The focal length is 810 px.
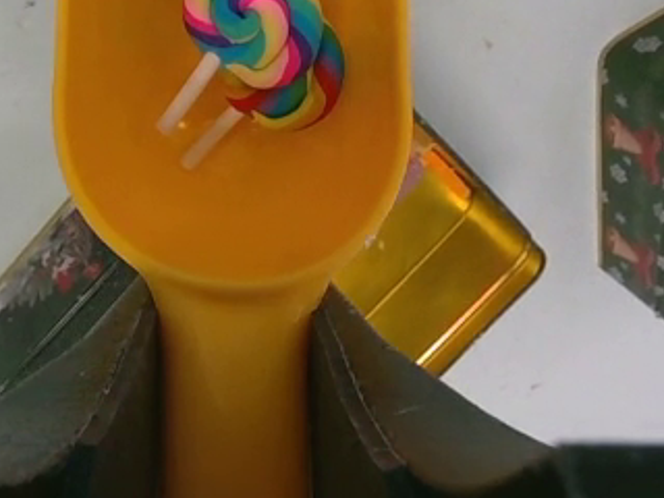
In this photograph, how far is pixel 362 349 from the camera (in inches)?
4.07

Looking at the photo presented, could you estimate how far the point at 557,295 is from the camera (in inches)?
19.17

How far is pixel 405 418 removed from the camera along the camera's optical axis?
0.271ft

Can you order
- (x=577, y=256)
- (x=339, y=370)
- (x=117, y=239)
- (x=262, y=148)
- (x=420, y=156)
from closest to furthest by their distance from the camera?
(x=339, y=370) → (x=117, y=239) → (x=262, y=148) → (x=420, y=156) → (x=577, y=256)

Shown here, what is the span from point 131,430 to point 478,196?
28.9 centimetres

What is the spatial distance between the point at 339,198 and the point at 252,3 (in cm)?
3.7

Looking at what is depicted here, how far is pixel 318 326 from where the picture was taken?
0.11 metres

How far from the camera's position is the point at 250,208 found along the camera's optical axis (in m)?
0.13

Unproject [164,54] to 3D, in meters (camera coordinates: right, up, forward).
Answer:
(-0.030, 0.035, 0.144)

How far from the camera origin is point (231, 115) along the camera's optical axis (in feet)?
0.46

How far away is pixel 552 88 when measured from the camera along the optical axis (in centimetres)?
37.5

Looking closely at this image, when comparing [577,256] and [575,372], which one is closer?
[577,256]

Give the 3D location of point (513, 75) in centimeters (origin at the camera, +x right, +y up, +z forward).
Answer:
(7.8, 7.5, 35.7)

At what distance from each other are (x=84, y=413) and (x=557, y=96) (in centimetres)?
33.8

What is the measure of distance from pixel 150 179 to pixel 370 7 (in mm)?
49

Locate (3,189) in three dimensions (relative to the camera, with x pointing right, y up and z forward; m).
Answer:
(-0.111, 0.020, 0.263)

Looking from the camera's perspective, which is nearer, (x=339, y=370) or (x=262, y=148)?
(x=339, y=370)

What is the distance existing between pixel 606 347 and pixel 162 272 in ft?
1.61

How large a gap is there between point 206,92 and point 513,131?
25.9 cm

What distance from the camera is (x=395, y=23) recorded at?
0.443 feet

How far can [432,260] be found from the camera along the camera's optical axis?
0.39 meters

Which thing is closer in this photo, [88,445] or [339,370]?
[88,445]

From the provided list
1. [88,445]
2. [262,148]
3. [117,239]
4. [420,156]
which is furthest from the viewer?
[420,156]
